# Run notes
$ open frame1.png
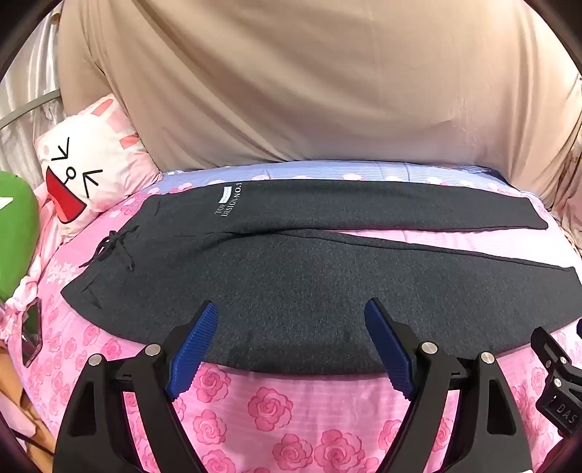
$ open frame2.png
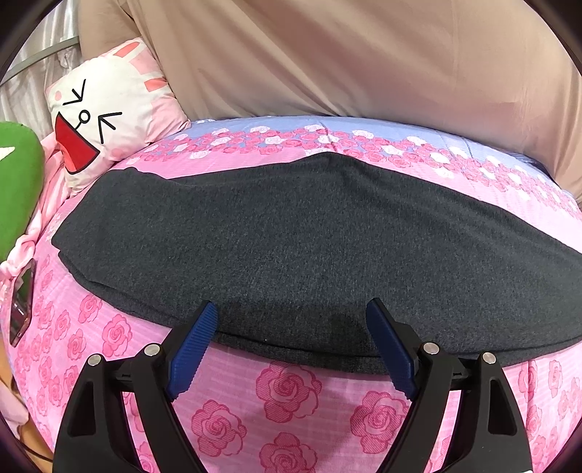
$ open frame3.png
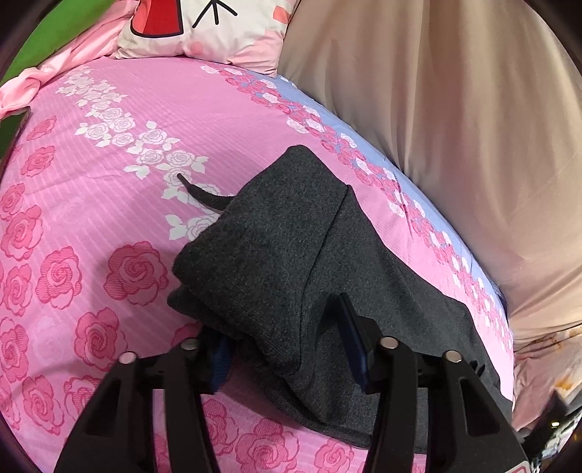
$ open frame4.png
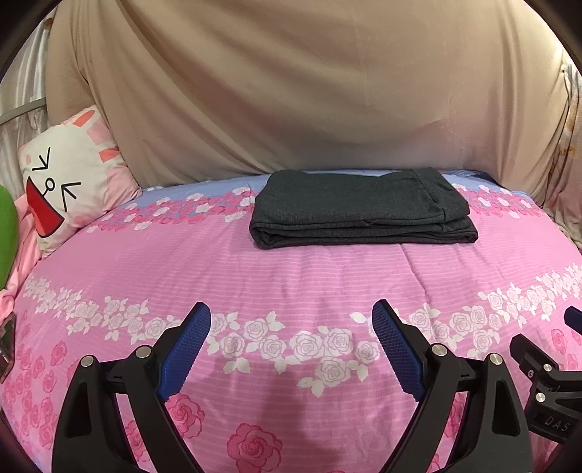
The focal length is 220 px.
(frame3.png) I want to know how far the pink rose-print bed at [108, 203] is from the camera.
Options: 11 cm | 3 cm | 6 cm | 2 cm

11 cm

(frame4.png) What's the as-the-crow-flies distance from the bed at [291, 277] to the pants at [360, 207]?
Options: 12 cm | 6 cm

12 cm

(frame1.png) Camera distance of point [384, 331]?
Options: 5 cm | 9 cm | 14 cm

9 cm

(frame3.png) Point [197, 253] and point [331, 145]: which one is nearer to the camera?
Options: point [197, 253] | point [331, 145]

point [197, 253]

